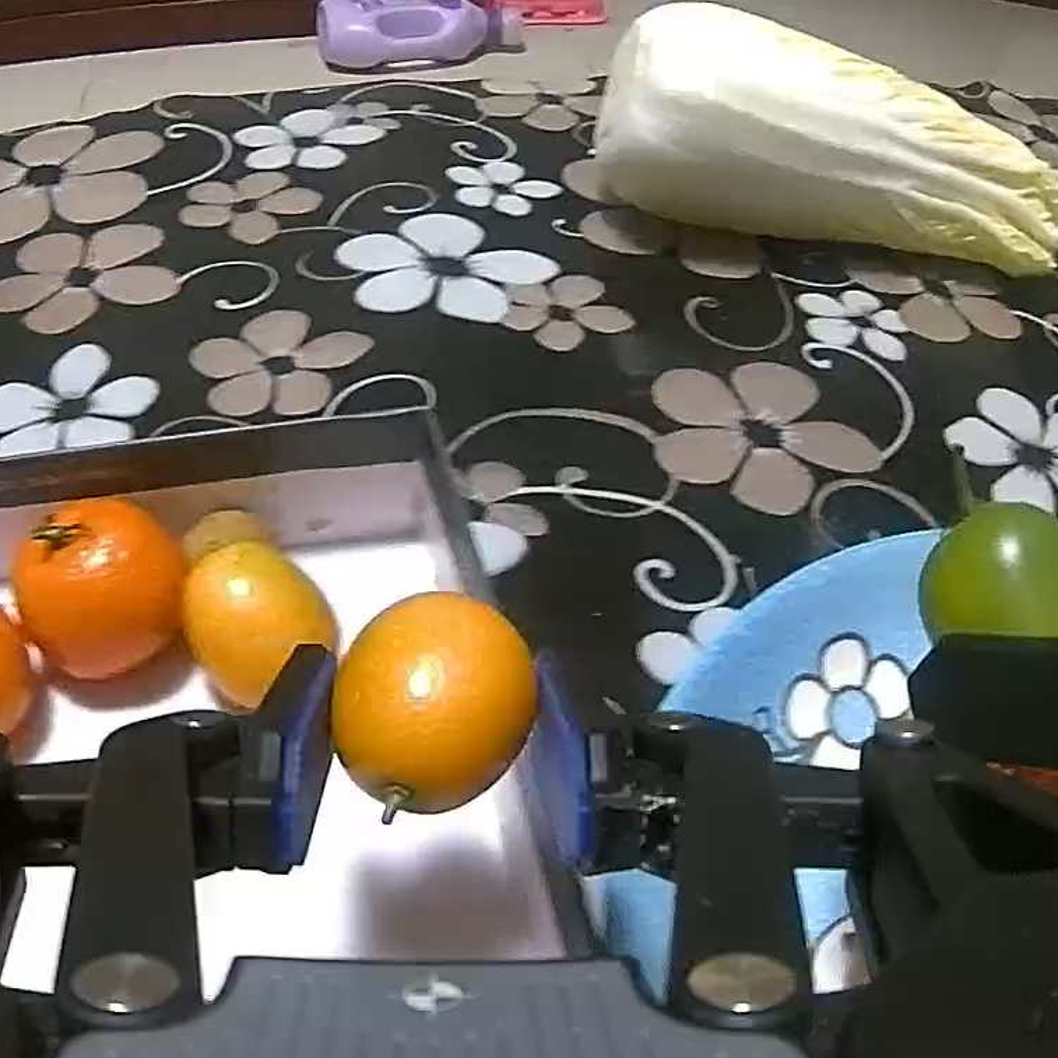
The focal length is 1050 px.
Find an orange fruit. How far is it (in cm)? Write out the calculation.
Pixel: (433, 699)
Edge pixels: (376, 617), (490, 788)
Size in pixels = √((490 − 376)² + (788 − 617)²) = 206 px
Real size ≈ 3.0 cm
Distance = focal length × real size / size in pixels = 1050 × 3.0 / 206 = 15.3 cm
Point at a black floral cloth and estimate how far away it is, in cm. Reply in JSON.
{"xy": [189, 294], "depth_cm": 36.3}
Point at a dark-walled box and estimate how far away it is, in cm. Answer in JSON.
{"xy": [105, 482], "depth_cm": 24.5}
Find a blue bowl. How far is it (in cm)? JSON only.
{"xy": [790, 636], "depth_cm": 22.7}
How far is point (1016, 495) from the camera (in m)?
0.301
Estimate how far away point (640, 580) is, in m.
0.274
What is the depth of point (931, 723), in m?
0.129
